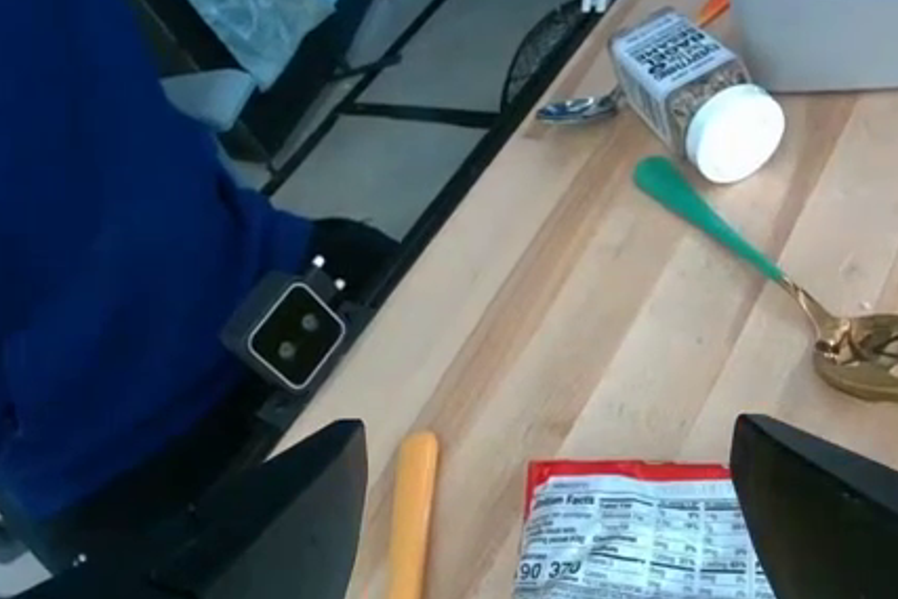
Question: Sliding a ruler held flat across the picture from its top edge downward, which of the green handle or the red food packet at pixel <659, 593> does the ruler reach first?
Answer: The green handle

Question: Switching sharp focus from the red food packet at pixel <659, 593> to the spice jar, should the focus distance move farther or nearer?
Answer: Farther

